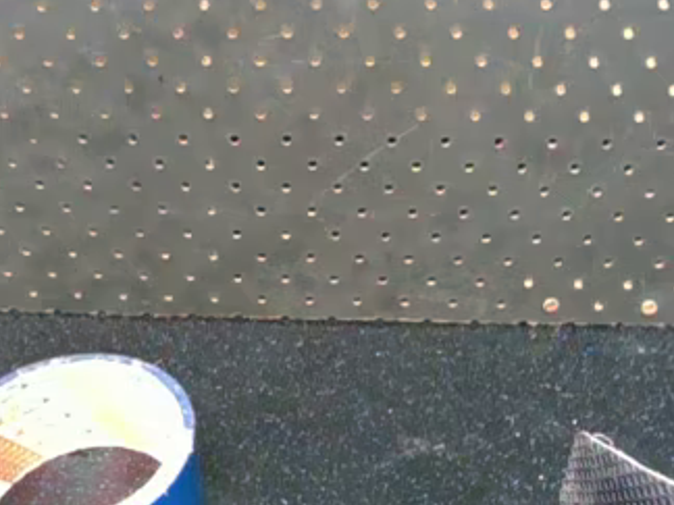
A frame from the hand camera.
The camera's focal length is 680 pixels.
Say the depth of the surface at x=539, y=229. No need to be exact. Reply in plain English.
Depth: 364 mm.
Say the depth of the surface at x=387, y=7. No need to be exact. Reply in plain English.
Depth: 311 mm.
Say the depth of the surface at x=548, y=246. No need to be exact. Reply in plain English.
Depth: 369 mm.
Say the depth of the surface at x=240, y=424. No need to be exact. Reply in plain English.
Depth: 314 mm.
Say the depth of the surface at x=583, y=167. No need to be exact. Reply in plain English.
Depth: 351 mm.
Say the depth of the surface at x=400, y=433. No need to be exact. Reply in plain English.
Depth: 317 mm.
